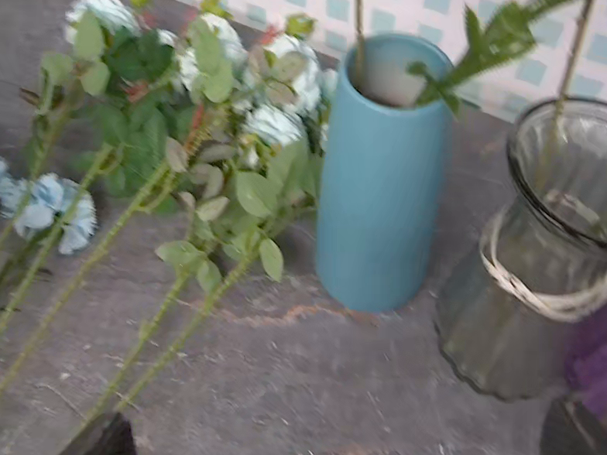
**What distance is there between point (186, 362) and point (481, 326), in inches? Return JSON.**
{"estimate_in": 9.2}

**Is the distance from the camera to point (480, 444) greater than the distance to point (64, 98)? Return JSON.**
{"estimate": false}

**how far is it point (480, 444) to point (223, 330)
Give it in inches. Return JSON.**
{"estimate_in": 8.6}

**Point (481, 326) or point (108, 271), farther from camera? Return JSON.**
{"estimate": "point (108, 271)"}

